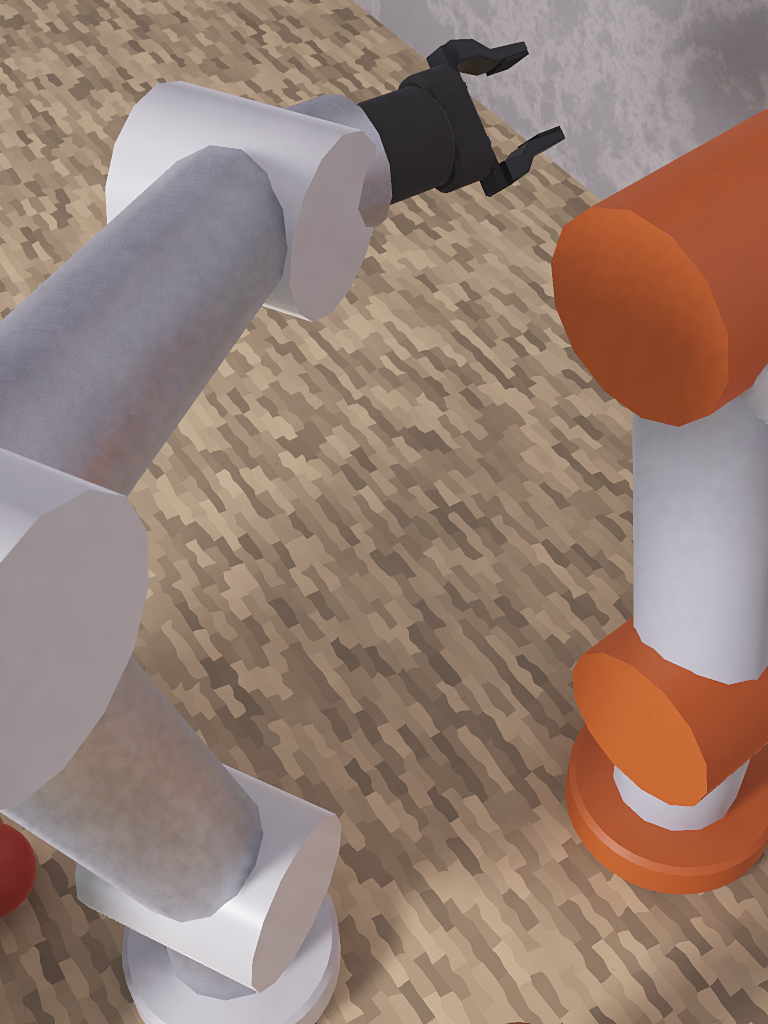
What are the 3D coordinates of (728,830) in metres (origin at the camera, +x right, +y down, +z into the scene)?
(0.225, 0.208, 0.884)

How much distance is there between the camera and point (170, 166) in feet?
2.276

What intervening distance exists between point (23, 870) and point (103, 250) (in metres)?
0.468

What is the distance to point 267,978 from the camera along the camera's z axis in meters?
0.741

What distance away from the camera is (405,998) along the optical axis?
85.0 cm

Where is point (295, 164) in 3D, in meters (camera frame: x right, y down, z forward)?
(-0.044, -0.174, 0.677)

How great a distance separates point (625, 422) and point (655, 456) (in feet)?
1.663

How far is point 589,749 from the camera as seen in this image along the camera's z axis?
0.925 meters

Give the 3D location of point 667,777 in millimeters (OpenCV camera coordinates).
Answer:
(167, 157, 797)

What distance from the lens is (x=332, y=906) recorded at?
85.7 cm

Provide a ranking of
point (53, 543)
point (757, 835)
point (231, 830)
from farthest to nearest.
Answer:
point (757, 835) → point (231, 830) → point (53, 543)

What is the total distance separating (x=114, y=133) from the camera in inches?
58.16

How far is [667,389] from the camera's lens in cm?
61.5

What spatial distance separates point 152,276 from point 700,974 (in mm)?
576

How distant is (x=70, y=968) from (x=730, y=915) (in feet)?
1.405

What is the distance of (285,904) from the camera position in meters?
0.725

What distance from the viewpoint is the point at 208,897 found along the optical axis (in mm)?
682

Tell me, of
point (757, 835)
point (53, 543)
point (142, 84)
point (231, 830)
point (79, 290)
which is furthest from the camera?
point (142, 84)

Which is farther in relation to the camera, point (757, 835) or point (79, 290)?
point (757, 835)

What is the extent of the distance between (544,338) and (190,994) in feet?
2.229

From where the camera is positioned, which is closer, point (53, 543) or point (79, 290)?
point (53, 543)

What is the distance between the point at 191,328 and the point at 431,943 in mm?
489
